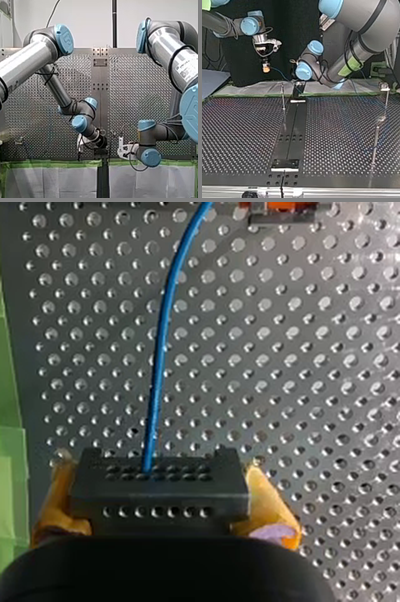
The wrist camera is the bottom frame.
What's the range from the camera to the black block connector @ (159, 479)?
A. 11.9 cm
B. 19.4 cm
A
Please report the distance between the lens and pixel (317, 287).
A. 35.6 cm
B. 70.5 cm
A
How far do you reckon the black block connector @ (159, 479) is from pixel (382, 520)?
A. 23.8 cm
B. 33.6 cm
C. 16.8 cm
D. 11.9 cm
B
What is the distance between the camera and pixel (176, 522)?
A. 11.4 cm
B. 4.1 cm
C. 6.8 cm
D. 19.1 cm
A
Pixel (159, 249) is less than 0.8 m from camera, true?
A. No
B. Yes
B
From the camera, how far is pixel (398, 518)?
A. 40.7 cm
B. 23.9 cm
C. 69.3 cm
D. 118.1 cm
A
